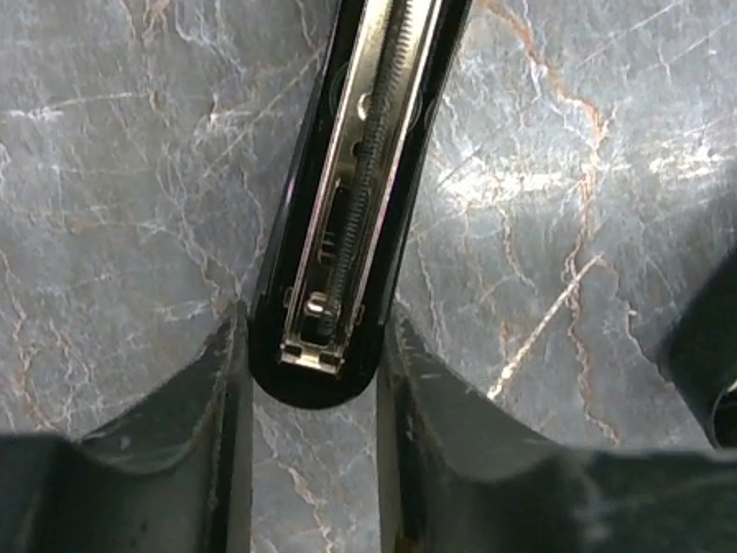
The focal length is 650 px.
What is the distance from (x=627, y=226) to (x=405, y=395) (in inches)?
3.20

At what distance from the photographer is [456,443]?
0.242ft

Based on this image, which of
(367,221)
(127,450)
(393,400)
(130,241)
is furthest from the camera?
(130,241)

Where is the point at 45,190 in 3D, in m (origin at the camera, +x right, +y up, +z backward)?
(-0.074, 0.020, -0.142)

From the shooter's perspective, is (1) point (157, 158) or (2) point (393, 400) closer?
(2) point (393, 400)

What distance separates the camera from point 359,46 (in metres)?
0.115

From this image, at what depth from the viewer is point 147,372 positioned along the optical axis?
0.518 feet

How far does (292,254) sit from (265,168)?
0.026 metres

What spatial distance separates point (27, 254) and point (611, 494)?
14.7 cm

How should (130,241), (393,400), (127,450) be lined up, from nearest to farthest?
(127,450), (393,400), (130,241)

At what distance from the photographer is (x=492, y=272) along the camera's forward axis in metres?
0.151

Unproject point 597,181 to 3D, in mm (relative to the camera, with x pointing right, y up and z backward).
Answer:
(51, 21, -144)

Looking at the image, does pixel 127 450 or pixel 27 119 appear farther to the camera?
pixel 27 119

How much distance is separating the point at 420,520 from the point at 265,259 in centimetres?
7.1

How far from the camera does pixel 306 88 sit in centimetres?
13.6

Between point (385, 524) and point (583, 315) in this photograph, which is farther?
point (583, 315)

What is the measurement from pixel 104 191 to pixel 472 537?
0.119 m

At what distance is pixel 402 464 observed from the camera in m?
0.088

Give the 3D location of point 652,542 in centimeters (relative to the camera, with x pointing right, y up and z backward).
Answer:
(1.4, -1.3, -3.2)

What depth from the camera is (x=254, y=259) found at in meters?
0.149

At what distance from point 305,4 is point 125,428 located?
0.304 ft

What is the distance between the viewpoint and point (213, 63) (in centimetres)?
13.4

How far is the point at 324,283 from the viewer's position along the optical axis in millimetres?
128
